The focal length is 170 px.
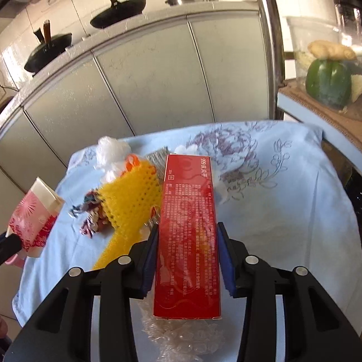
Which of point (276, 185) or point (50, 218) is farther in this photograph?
point (276, 185)

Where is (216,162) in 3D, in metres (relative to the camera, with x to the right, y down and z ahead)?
(0.050, -0.025, 0.237)

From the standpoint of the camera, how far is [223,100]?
30.59 inches

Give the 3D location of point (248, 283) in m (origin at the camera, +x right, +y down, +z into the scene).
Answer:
(0.030, 0.047, 0.063)

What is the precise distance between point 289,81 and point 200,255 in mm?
379

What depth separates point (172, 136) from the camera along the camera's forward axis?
289 mm

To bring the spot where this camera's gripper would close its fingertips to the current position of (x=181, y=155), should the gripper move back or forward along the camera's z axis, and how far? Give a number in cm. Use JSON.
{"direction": "forward", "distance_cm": 3.0}

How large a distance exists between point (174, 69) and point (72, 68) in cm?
42.5

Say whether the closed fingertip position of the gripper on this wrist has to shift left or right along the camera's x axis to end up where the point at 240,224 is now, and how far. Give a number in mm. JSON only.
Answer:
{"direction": "right", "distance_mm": 58}

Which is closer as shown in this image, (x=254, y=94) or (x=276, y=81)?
(x=276, y=81)

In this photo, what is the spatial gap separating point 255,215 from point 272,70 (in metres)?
0.300

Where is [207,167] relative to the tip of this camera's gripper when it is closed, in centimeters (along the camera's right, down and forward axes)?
(1.7, -5.1, 2.3)

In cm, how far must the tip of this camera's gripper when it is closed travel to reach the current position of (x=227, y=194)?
9.2

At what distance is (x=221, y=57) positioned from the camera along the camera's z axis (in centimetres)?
60.9

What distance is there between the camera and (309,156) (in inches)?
7.23

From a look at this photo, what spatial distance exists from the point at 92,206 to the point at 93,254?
0.229 feet

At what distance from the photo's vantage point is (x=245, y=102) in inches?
31.95

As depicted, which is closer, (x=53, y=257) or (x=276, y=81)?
(x=53, y=257)

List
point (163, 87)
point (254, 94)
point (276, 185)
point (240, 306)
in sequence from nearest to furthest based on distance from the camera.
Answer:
point (240, 306) → point (276, 185) → point (163, 87) → point (254, 94)

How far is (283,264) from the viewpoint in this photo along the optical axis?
0.131 meters

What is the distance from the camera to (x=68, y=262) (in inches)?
7.88

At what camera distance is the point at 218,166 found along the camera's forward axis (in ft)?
0.762

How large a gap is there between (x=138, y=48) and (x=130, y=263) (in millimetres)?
713

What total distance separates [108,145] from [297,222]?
293mm

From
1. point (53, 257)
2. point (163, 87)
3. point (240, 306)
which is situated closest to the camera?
point (240, 306)

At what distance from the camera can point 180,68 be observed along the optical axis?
61.3 cm

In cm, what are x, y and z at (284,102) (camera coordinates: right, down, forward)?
(21.0, -16.2, 27.8)
